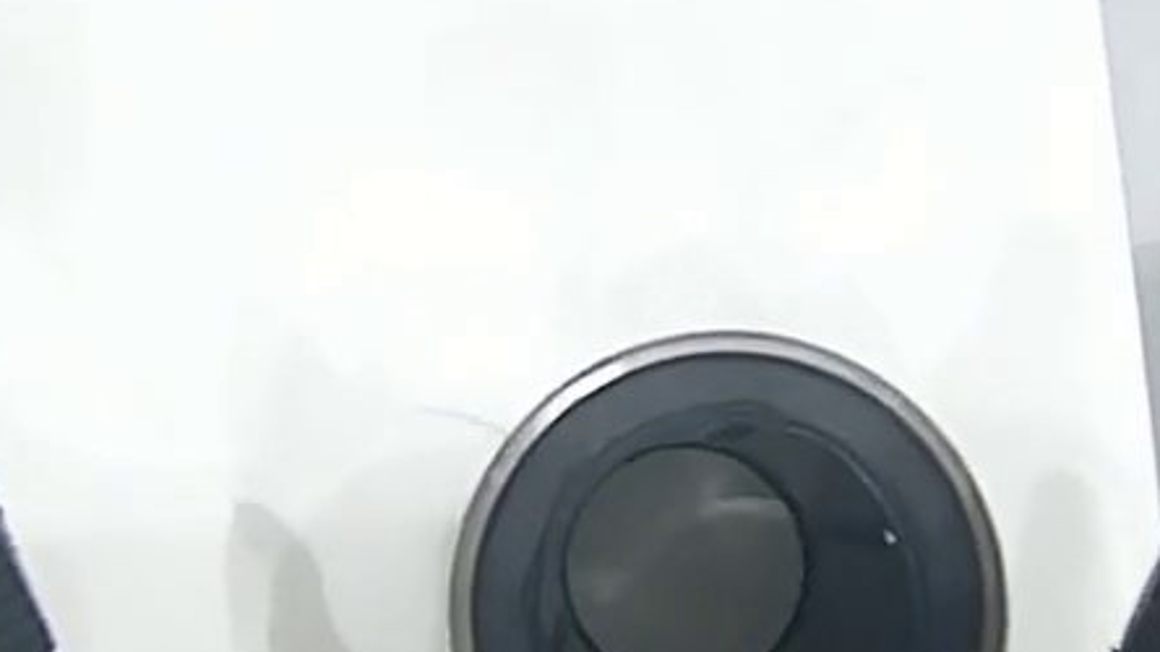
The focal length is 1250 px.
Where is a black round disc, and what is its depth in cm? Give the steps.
Location: (728, 650)
Edge pixels: (454, 612), (1002, 612)
Size in pixels = 1002 - 454 = 548 px
True size ~ 4.9 cm
Depth = focal length * true size / size in pixels = 1250 * 4.9 / 548 = 11.2 cm
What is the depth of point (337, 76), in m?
0.188
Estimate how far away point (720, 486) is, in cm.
11.7
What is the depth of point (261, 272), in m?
0.186
